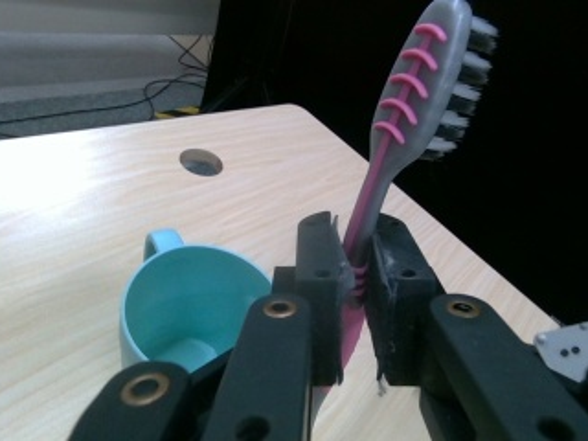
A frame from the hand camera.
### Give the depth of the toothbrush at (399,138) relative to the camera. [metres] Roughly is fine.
Approx. 0.08m

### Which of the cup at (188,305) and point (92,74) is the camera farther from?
Point (92,74)

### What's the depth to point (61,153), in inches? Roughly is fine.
Approx. 16in

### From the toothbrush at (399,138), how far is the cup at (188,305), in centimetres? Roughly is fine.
Approx. 22cm

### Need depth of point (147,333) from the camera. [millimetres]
Approx. 260mm

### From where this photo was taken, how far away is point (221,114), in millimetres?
Approx. 552mm

